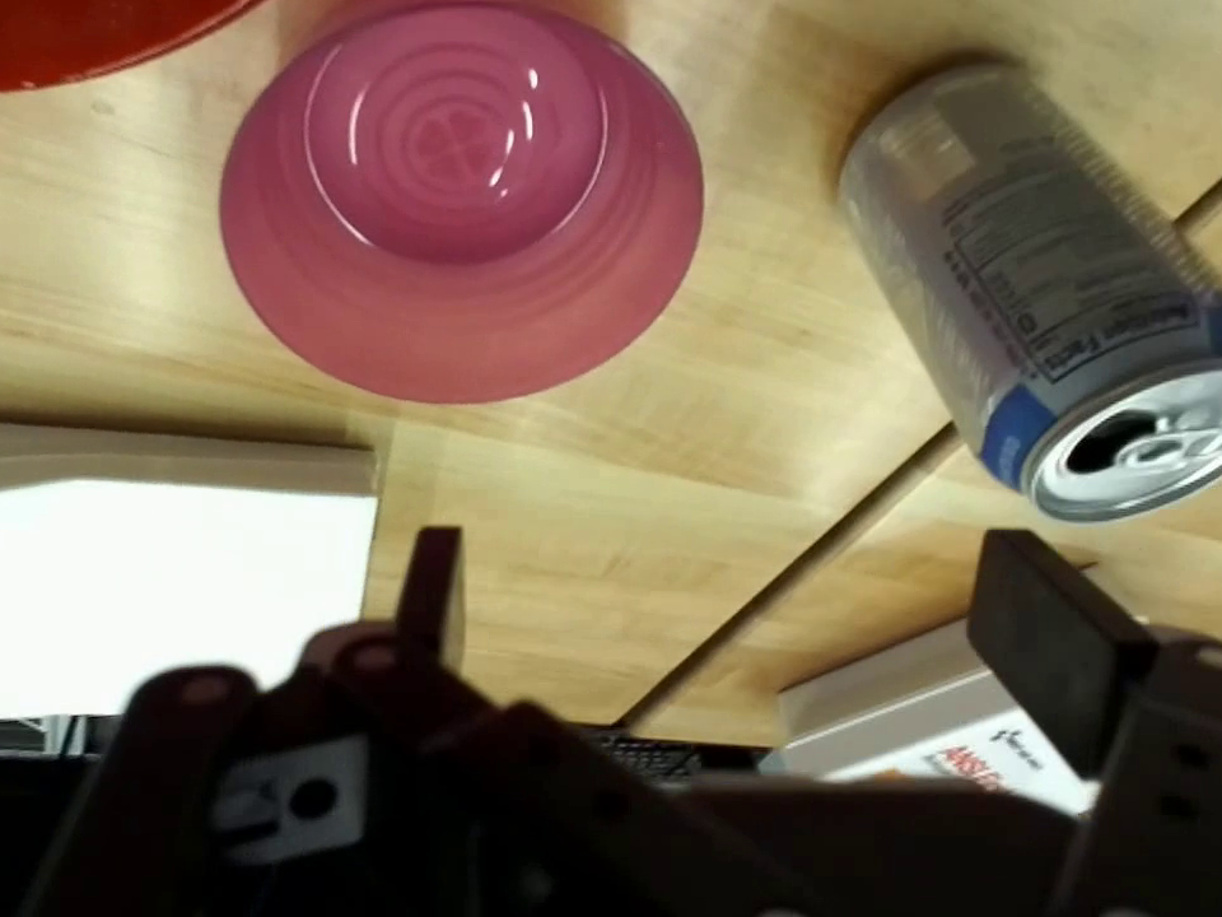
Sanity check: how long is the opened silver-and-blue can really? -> 128 millimeters
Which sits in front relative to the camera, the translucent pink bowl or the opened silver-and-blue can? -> the opened silver-and-blue can
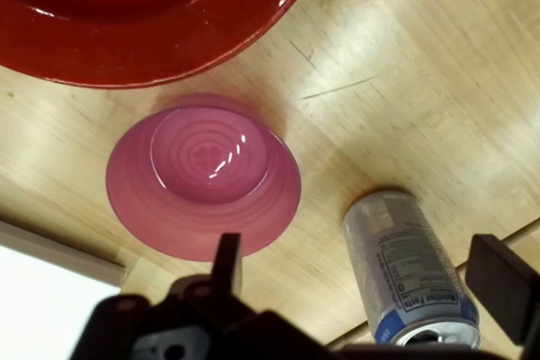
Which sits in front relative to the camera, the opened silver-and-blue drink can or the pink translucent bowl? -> the opened silver-and-blue drink can
